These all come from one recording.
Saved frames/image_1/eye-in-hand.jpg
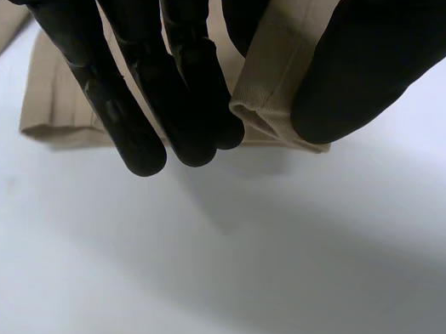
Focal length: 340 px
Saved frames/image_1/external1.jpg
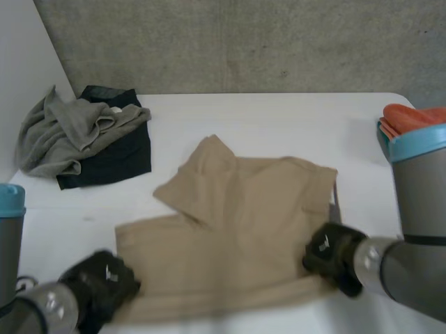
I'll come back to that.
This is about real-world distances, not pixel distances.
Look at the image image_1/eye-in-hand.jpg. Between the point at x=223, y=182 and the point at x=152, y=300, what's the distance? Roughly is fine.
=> approx 8 cm
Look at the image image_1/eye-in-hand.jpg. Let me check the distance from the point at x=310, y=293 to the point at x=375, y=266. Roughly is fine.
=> Best guess: 4 cm.
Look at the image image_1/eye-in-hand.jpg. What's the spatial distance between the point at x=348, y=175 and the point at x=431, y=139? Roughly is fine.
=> About 5 cm.
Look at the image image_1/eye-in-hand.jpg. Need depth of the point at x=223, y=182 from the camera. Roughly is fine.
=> I'd estimate 21 cm.
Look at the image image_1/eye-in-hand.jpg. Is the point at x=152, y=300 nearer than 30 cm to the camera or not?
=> yes
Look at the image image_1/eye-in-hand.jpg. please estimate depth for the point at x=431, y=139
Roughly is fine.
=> Around 19 cm.
